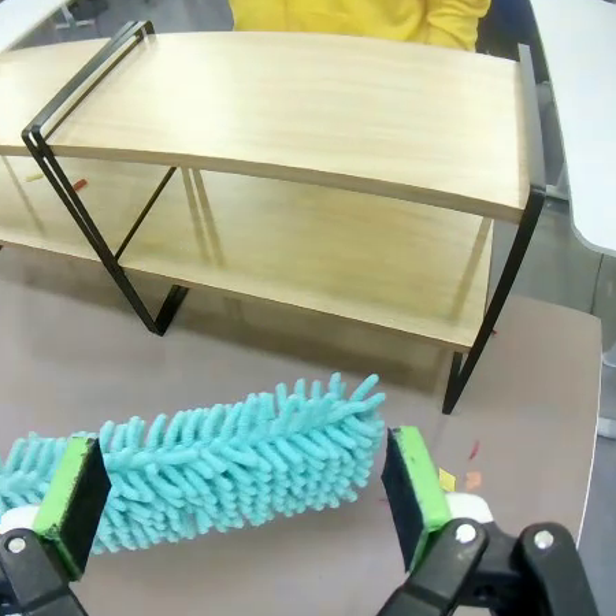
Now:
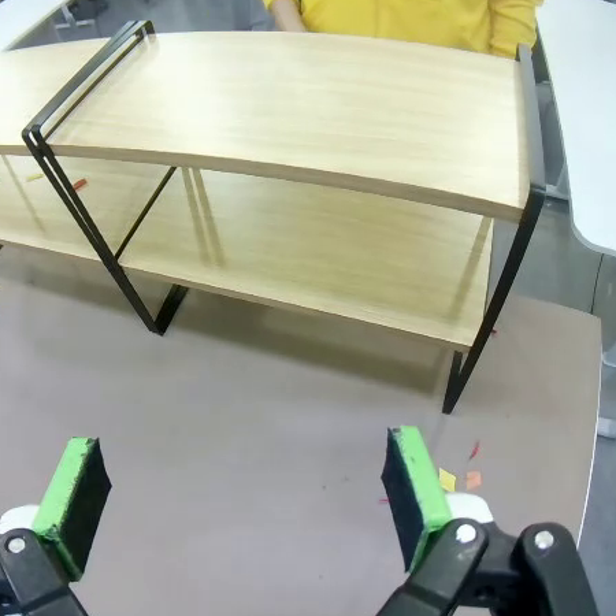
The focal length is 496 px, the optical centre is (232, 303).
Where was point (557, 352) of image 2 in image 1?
[557, 352]
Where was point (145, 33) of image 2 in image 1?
[145, 33]
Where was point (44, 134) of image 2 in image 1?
[44, 135]
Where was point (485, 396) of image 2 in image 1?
[484, 396]
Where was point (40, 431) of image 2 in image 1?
[39, 432]
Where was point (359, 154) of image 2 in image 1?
[357, 154]
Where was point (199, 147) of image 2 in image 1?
[197, 147]
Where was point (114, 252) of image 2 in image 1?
[114, 252]
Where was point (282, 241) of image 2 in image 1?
[281, 242]
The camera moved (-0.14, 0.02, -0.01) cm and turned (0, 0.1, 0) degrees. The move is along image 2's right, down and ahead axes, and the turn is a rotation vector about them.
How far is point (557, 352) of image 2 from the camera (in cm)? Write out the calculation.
Same point in image 1: (557, 352)
Lens distortion: too large to triangulate
Depth by eye ~ 54.4 cm
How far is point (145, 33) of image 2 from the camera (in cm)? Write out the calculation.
Same point in image 1: (145, 33)
Lens distortion: too large to triangulate
Depth by eye ~ 49.3 cm
